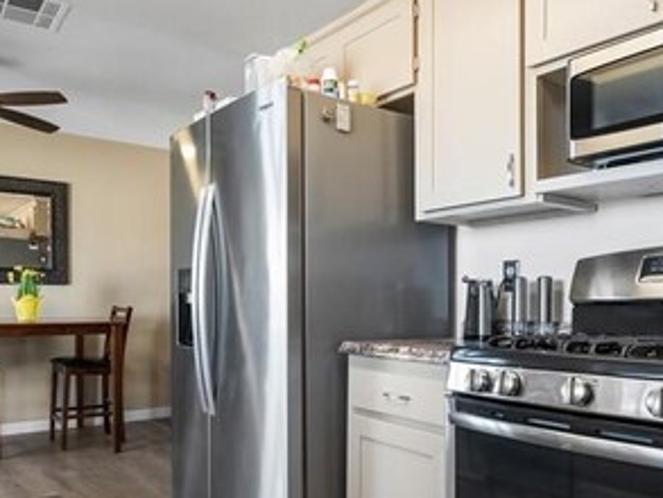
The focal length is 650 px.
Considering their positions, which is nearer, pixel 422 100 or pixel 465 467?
pixel 465 467

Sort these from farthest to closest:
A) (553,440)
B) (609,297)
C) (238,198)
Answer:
(238,198), (609,297), (553,440)

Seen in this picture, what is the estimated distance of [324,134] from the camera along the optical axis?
7.47 ft

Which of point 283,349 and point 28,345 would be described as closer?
point 283,349

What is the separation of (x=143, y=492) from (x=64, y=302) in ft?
7.62

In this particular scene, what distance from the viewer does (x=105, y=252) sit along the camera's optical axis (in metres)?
5.48

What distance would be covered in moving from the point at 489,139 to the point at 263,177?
0.77 metres

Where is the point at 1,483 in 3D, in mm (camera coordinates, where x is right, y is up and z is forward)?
(-1909, -1355, 3589)

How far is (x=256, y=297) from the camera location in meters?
2.26

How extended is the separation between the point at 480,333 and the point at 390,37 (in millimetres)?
1229

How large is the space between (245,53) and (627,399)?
2.65 m

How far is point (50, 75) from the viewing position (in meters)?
4.05

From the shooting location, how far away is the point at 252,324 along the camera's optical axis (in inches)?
89.9

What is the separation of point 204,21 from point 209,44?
28cm

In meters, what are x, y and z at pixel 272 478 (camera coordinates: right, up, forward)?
(-0.20, -0.80, 2.17)

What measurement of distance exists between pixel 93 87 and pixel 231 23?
1662mm

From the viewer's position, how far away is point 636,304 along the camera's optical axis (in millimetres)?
1932

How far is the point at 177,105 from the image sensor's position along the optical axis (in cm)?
462

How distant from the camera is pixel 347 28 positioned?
291 centimetres

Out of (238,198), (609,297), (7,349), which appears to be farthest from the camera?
(7,349)

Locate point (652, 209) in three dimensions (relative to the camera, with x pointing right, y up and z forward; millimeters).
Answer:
(993, 116, 2044)

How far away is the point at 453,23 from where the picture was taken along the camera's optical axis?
7.68 ft

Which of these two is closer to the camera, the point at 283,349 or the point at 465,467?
the point at 465,467
